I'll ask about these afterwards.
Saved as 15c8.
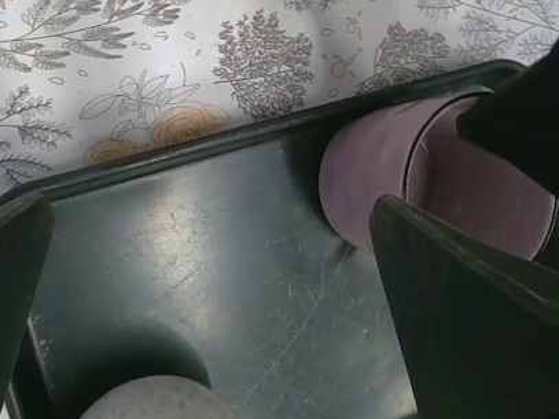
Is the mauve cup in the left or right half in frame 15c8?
right
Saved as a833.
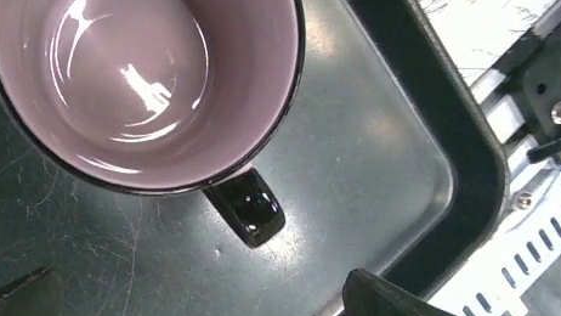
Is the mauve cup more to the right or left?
left
